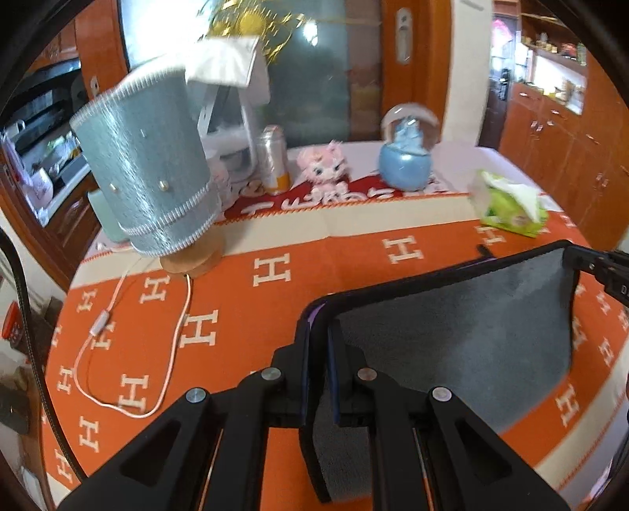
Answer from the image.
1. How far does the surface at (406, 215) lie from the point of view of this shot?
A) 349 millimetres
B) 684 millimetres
A) 349 millimetres
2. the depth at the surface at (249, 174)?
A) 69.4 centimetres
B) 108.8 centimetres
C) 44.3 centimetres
C) 44.3 centimetres
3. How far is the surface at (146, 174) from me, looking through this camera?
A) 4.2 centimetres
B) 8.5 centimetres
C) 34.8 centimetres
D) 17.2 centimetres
D) 17.2 centimetres
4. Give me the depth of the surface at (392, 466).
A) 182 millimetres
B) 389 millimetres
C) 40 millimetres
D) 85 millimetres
C) 40 millimetres
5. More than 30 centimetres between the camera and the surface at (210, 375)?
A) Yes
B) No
B) No
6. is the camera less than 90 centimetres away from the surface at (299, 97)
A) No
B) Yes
B) Yes
